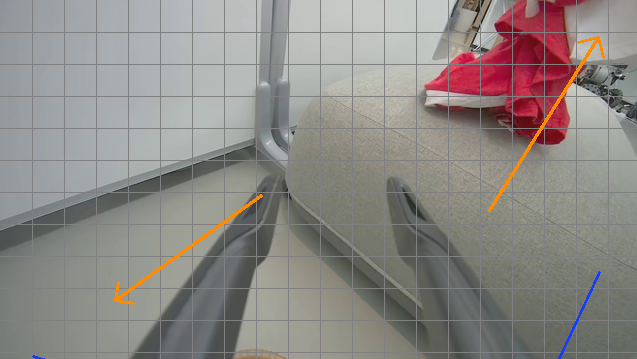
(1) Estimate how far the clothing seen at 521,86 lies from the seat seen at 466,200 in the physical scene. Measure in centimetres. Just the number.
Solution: 15.0
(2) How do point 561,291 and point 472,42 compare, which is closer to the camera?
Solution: point 561,291
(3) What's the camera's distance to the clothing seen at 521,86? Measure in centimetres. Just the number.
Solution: 29.6
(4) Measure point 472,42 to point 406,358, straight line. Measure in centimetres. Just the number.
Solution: 448.1
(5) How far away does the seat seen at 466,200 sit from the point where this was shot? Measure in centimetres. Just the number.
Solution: 31.4
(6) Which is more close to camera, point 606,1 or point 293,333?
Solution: point 606,1
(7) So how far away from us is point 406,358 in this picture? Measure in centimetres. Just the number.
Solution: 44.9
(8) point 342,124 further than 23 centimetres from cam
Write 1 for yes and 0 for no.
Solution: 1
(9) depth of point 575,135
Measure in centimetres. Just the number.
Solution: 39.7
